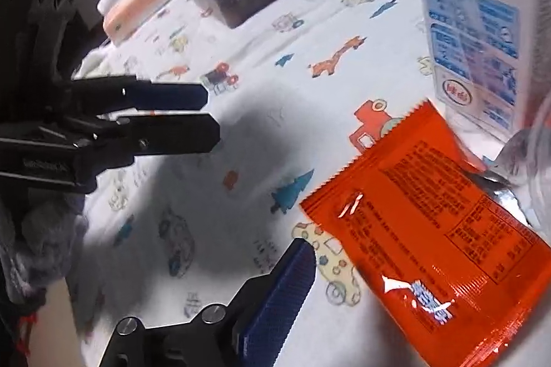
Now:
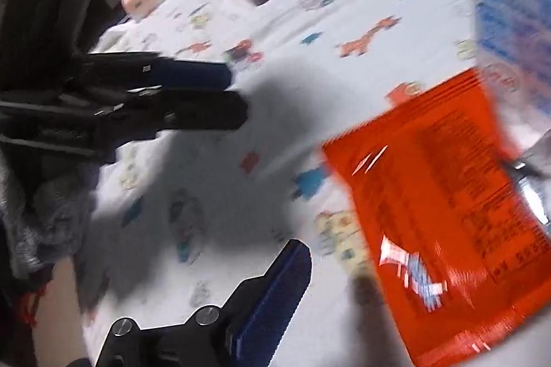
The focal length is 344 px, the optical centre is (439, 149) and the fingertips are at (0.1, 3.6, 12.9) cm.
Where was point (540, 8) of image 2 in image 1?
[484, 27]
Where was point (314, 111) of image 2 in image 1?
[288, 130]
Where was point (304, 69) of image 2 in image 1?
[278, 90]
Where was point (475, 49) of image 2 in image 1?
[433, 66]
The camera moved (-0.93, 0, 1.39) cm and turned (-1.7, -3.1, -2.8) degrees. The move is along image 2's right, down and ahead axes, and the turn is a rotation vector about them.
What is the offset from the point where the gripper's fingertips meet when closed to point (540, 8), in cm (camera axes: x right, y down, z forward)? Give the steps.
Same point in image 1: (484, 27)
Lens distortion: too large to triangulate
Estimated depth ≈ 11.5 cm
Right of the camera ≈ 3.7 cm
Down from the camera ≈ -5.2 cm
Offset = (right, down, depth) - fingertips = (3.7, -5.2, 11.5) - (0.1, 3.6, 12.9) = (3.6, -8.8, -1.4) cm
Between the fingers? no
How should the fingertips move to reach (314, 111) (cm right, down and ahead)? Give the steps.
Same point in image 1: (288, 130)
Lens distortion: small
Corrected for the turn = (288, 130) rotated by (1.7, 3.1, 2.8) degrees = (311, 113)
Parallax in x = 311 - 314 = -3 px, too small to triangulate
Estimated depth ≈ 19.3 cm
Right of the camera ≈ -7.4 cm
Down from the camera ≈ -2.3 cm
Offset = (right, down, depth) - fingertips = (-7.4, -2.3, 19.3) - (0.1, 3.6, 12.9) = (-7.5, -5.9, 6.4) cm
Between the fingers? no
